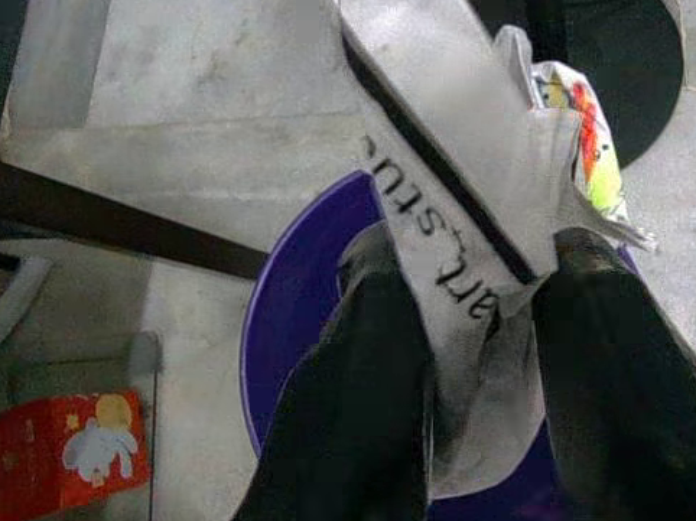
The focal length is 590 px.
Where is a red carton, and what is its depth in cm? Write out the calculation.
Position in the image: (59, 448)
Endpoints: (34, 399), (69, 509)
Apparent span = √((69 − 34)² + (509 − 399)²) = 115 px
Physical span ≈ 11.6 cm
Distance from the camera = focal length × physical span / apparent span = 590 × 11.6 / 115 = 59.5 cm
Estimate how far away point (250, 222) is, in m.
0.756
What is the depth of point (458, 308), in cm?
6.6
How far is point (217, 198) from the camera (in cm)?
77.6
